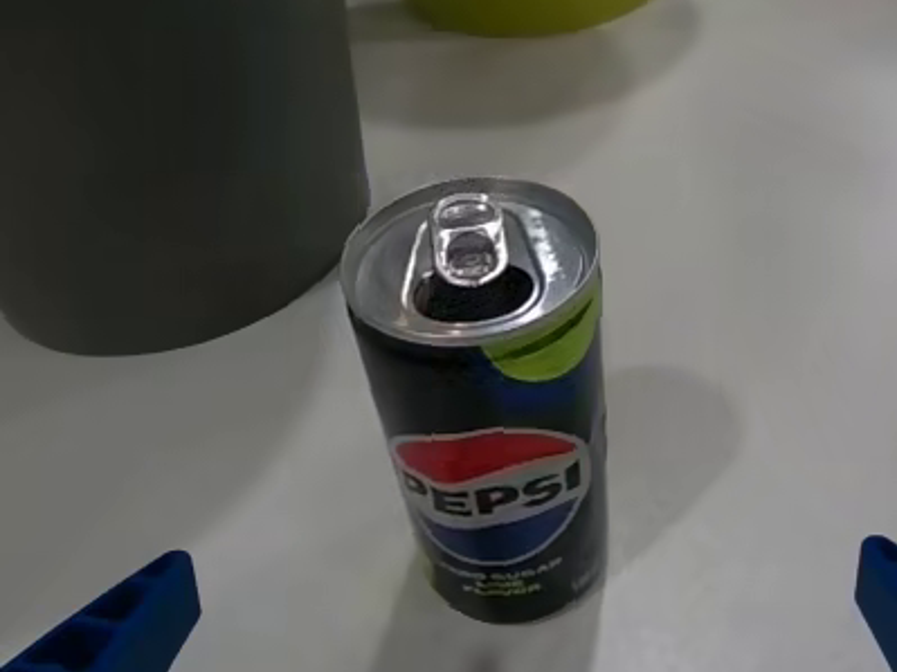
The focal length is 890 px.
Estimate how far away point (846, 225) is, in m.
0.34
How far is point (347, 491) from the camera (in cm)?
26.4
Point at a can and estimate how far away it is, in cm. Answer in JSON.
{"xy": [477, 340], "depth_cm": 16.0}
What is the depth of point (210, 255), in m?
0.30
